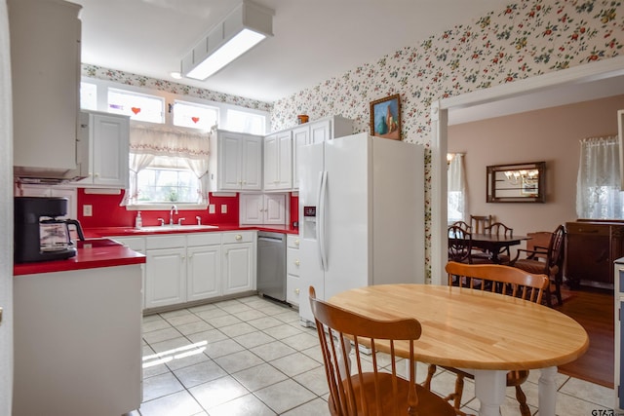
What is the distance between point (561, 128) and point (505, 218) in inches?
66.1

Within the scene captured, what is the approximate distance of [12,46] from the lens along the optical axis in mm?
1665

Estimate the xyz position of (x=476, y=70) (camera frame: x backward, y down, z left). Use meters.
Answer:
(-2.81, -1.11, -1.33)

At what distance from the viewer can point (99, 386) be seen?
1830mm

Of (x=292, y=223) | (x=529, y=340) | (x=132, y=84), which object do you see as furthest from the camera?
(x=292, y=223)

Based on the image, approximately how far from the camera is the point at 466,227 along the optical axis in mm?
5484

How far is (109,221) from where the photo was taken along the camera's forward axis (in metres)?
4.00

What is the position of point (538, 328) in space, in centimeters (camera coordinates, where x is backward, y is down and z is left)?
(-131, 46, -86)

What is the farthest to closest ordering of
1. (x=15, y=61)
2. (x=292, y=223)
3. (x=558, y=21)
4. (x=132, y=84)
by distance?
(x=292, y=223)
(x=132, y=84)
(x=558, y=21)
(x=15, y=61)

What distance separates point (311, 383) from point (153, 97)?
3798 millimetres

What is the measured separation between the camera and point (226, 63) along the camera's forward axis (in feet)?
10.6

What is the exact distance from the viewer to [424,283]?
3.16 metres

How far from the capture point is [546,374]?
1368mm

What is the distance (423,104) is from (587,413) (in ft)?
8.27

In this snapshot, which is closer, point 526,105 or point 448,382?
point 448,382

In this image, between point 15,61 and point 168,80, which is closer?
point 15,61

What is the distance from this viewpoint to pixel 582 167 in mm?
5223

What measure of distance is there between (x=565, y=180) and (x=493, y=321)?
5278mm

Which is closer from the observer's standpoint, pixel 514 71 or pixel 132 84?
pixel 514 71

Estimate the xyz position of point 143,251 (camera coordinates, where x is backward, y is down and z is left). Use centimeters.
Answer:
(-365, 46, 177)

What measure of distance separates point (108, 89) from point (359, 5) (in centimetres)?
302

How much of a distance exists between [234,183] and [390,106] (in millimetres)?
2230

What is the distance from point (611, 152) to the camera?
4.97 metres
